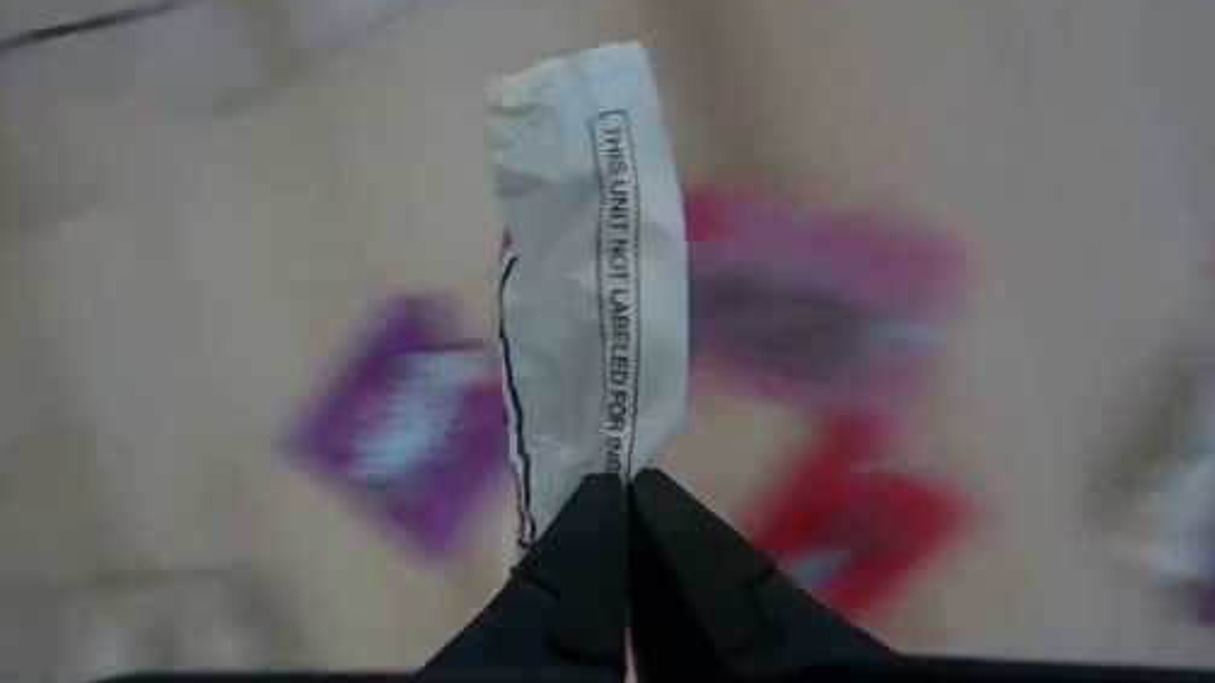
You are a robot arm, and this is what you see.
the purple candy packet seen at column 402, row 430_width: 6.5 cm
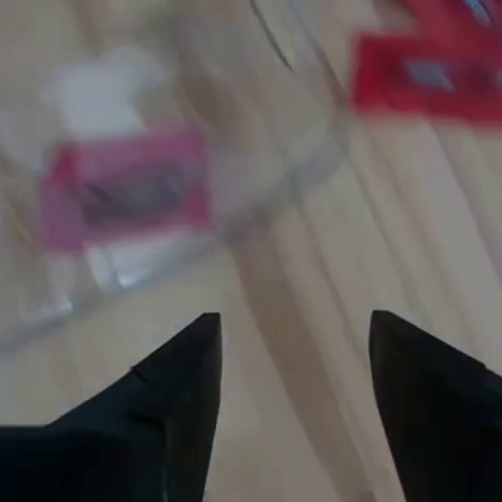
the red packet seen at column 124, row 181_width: 6.5 cm
